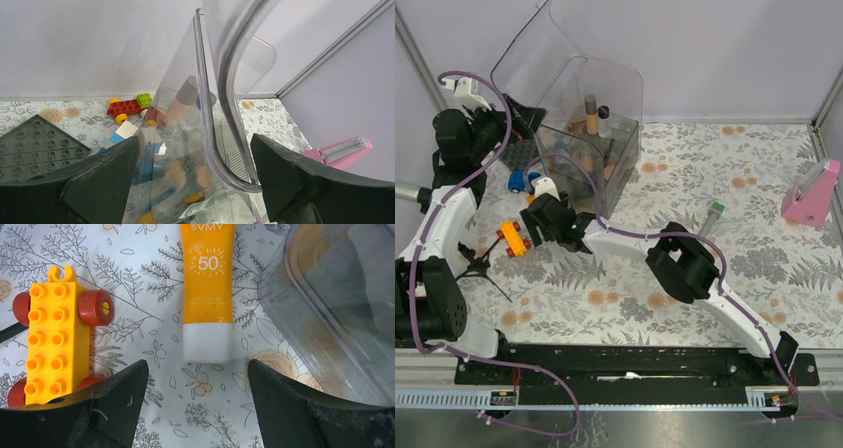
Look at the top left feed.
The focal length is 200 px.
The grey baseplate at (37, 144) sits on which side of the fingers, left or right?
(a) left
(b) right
(a) left
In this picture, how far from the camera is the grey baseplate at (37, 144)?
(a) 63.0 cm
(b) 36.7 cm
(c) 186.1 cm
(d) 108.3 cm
(b) 36.7 cm
